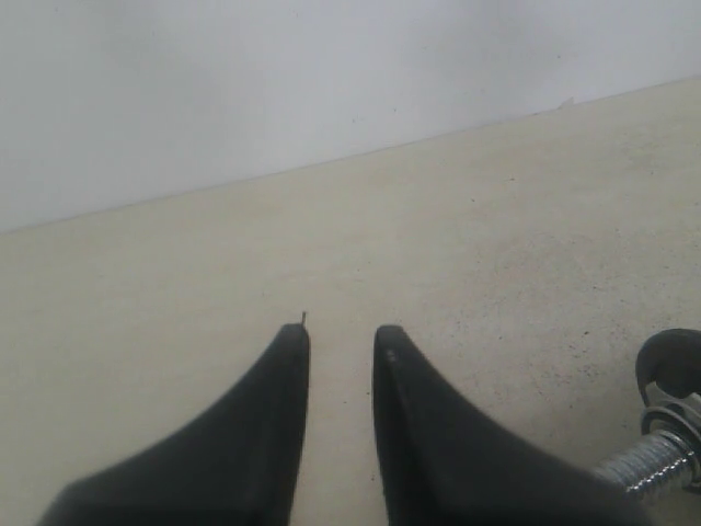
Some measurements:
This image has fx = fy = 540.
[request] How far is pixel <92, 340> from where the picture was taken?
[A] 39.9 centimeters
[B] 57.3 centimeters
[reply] A
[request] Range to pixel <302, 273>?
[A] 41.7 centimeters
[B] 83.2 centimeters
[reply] A
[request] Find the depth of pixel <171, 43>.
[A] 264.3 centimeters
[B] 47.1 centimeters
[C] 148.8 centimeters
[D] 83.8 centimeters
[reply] B
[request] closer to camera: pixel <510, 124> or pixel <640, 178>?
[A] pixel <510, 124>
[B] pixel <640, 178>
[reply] B
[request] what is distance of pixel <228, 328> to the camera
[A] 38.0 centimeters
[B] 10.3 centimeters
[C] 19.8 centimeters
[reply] A
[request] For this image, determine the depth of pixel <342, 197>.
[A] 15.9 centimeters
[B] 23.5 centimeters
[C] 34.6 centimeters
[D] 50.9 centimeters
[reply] D
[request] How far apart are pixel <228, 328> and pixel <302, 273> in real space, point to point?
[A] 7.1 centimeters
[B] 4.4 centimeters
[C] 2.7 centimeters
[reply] A
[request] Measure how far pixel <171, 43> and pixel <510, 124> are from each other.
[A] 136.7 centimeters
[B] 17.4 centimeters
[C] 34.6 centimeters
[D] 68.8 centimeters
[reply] C
